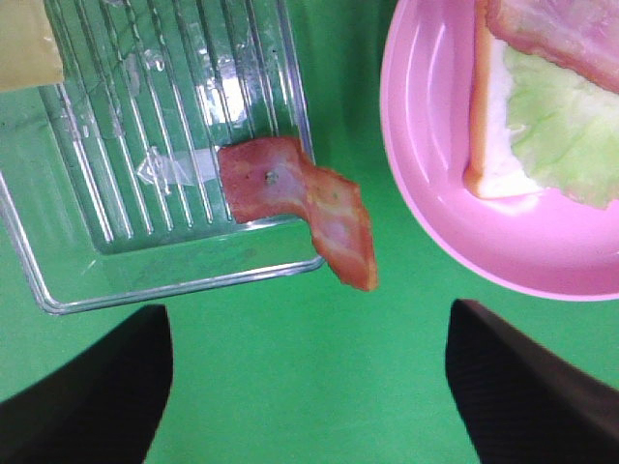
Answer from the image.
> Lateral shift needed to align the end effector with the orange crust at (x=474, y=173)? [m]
0.083 m to the right
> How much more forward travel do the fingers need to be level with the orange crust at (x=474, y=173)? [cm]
12.1 cm
